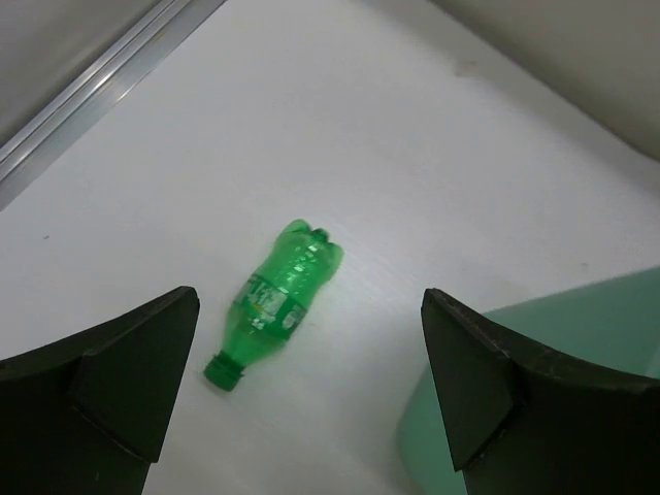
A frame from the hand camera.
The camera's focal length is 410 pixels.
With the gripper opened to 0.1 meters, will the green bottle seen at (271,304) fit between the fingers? yes
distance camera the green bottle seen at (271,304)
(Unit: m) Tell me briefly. Somewhere near 0.349 meters.
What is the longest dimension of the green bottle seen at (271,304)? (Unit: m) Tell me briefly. That's around 0.170 meters.
